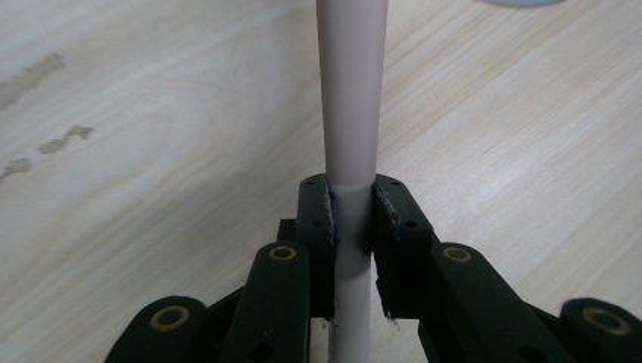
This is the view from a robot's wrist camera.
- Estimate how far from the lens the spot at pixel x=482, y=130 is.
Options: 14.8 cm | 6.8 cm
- 14.8 cm
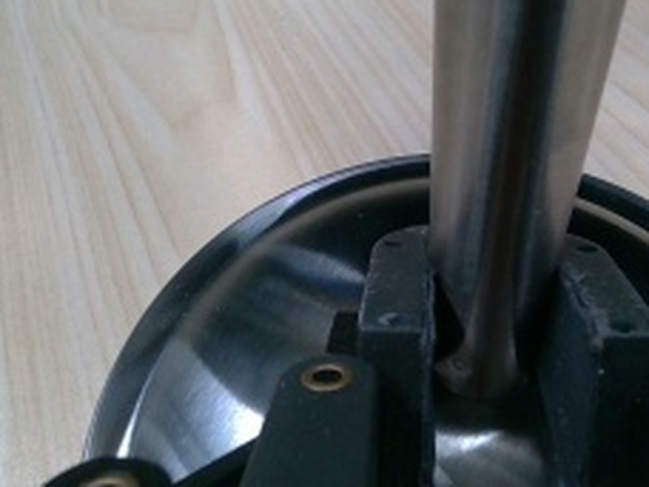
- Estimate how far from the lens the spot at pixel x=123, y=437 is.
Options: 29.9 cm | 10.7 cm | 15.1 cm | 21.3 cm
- 10.7 cm
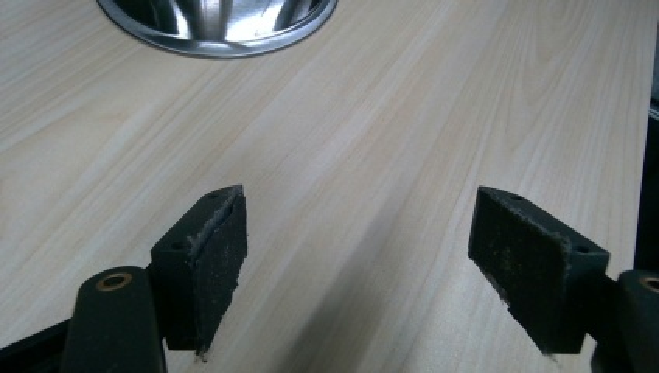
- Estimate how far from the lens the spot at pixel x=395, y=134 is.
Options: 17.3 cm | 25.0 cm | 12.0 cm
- 17.3 cm
